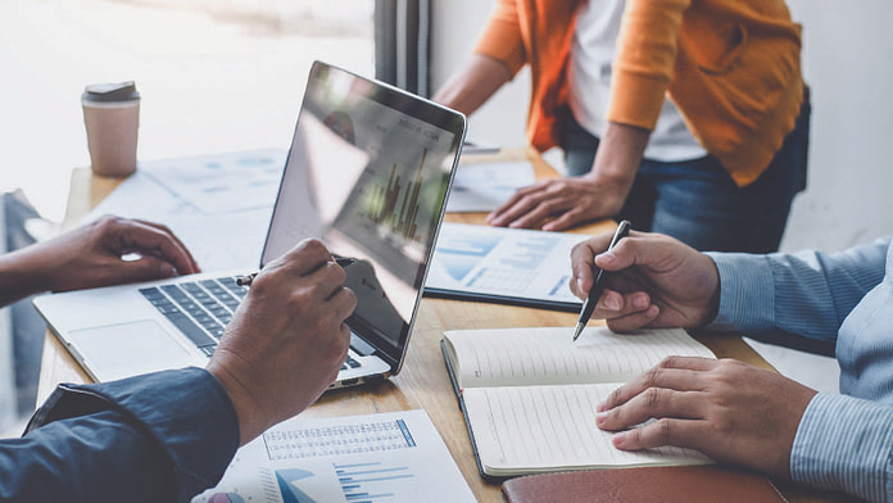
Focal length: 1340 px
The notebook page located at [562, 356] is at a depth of 1.026 meters.
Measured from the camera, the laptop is 1.118 meters away.
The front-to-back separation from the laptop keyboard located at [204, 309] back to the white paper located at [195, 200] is 0.314 meters.
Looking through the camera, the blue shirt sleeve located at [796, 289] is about 1.139 meters away.
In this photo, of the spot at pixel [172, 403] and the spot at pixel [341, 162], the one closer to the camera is the spot at pixel [172, 403].
